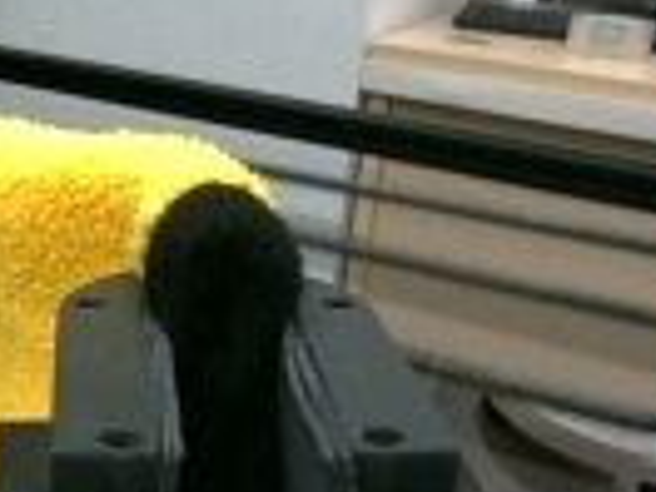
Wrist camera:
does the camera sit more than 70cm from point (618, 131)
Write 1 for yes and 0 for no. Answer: 1
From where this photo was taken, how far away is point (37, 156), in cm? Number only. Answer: 13.4
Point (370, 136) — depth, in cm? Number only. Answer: 114.9
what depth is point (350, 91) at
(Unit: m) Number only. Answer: 1.490
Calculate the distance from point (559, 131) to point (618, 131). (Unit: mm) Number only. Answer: 70
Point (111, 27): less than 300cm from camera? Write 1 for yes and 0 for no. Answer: 1
